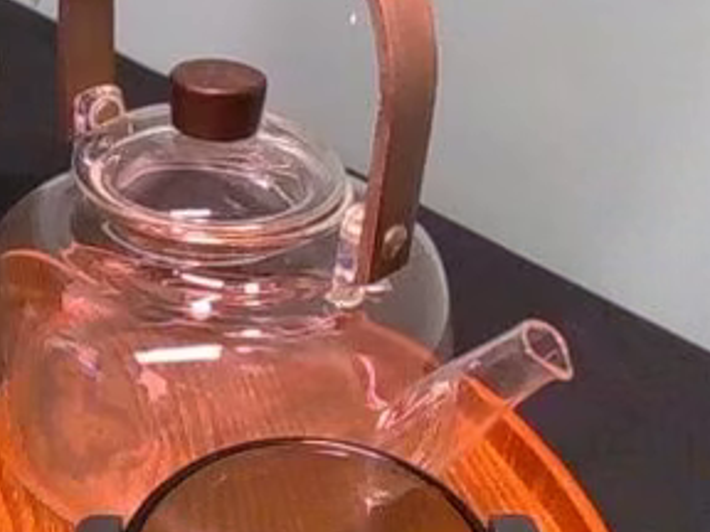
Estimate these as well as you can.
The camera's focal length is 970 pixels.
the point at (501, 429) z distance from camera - 33 centimetres
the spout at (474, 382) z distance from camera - 24 centimetres
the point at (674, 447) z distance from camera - 35 centimetres
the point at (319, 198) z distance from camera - 27 centimetres
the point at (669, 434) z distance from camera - 36 centimetres
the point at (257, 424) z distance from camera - 25 centimetres
